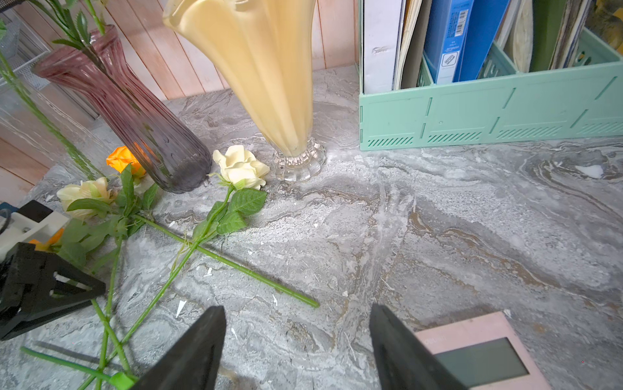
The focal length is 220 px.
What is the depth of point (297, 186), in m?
0.338
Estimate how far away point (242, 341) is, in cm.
23.8
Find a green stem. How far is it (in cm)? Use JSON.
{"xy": [59, 360], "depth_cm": 27.4}
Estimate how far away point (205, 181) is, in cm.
39.7
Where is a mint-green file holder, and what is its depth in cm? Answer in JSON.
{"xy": [511, 106], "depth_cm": 25.0}
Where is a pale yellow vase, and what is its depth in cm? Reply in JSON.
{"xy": [254, 35], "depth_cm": 17.4}
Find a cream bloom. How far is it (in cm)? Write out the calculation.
Location: (241, 167)
Edges: (229, 181), (251, 152)
Size in pixels = √((251 − 229)² + (181 − 152)²) = 36 px
True size ≈ 5.1 cm
Distance from the camera = focal length × true size ÷ size in pixels = 220 × 5.1 ÷ 36 = 31.2 cm
